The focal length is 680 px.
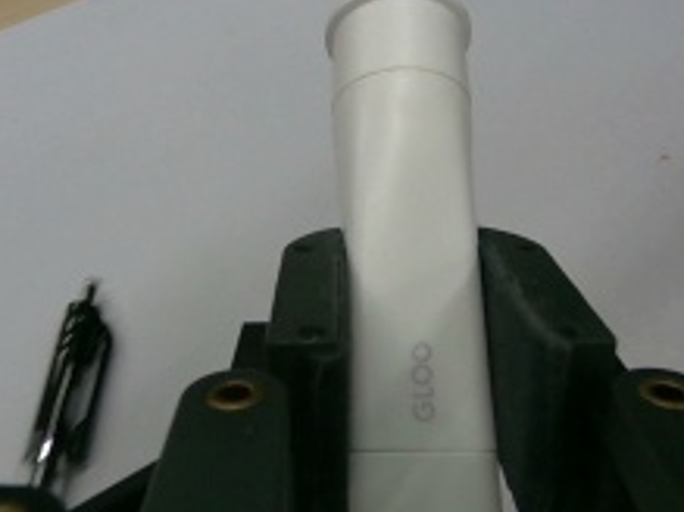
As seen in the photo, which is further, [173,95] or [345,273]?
[173,95]

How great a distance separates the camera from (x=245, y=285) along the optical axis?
0.747 feet

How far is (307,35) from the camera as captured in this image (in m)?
0.324

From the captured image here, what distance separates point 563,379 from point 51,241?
0.211 meters

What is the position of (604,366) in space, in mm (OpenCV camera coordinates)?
(29, 12, 75)

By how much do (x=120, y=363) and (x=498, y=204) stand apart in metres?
0.141

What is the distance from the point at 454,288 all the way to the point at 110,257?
173 mm

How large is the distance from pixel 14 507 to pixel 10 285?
187 mm

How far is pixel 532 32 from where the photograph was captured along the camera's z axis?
320mm

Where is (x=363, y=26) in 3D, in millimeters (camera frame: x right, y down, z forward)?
(4, -40, 116)

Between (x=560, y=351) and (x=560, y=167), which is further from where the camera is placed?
(x=560, y=167)

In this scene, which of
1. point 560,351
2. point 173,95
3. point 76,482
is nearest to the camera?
point 560,351

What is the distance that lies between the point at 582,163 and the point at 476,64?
75 mm

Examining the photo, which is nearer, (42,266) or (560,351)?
(560,351)

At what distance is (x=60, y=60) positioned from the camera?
0.315m

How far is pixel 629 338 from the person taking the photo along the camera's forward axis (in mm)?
210

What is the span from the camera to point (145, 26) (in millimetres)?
332

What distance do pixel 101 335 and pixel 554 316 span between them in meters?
0.163

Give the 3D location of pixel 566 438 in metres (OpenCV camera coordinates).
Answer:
(0.026, 0.021, 0.077)

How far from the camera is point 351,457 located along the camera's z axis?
0.085m

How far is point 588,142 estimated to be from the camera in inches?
10.61

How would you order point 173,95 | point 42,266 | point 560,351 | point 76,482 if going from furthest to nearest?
point 173,95
point 42,266
point 76,482
point 560,351

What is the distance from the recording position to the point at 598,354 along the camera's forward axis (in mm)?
75
